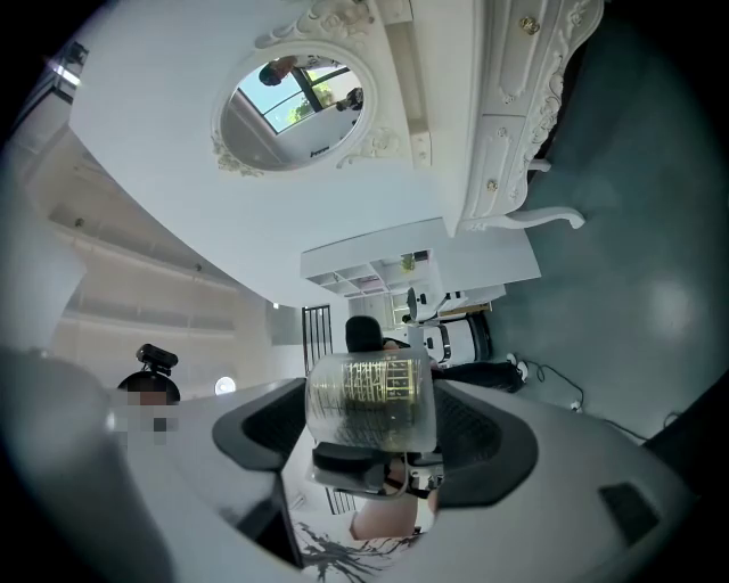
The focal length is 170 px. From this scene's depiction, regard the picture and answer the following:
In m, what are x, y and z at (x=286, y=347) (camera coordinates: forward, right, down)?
(4.202, -2.111, 1.451)

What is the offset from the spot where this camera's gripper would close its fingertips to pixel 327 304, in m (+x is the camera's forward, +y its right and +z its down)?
(3.885, -0.910, 0.221)

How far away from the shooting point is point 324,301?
143.39 inches

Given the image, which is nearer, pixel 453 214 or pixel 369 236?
pixel 453 214

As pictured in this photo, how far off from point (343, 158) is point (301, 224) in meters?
0.622

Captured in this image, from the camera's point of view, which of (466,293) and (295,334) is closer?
(466,293)

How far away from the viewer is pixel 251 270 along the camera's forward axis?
179.7 cm

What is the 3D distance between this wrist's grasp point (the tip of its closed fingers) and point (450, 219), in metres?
0.715

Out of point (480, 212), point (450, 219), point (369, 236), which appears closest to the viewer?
point (480, 212)

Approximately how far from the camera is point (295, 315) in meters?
4.278

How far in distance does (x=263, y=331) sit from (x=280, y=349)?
25.86 inches

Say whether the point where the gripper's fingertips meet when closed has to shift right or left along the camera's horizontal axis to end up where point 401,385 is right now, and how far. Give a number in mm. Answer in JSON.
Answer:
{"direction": "right", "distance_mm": 28}

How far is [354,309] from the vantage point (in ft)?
12.820

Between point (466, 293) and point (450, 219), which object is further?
point (466, 293)

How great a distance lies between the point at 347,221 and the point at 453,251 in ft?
2.607

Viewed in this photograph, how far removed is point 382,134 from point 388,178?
0.267 metres

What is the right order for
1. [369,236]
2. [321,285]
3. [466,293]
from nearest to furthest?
1. [466,293]
2. [369,236]
3. [321,285]

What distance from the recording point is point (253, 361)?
3.769m

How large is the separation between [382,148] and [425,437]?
0.906 m

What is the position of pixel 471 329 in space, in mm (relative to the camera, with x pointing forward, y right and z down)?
(2230, 1504, 527)

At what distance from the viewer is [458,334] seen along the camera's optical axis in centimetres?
227.6

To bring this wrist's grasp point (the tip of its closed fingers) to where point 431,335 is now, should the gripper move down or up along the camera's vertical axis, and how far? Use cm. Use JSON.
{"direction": "down", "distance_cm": 57.1}

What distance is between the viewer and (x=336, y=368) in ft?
0.334

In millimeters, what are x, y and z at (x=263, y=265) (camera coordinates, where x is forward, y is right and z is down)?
(1730, -1135, -301)

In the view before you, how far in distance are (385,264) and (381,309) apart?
2.067 meters

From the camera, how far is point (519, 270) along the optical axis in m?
0.968

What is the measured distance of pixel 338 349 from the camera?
12.307 feet
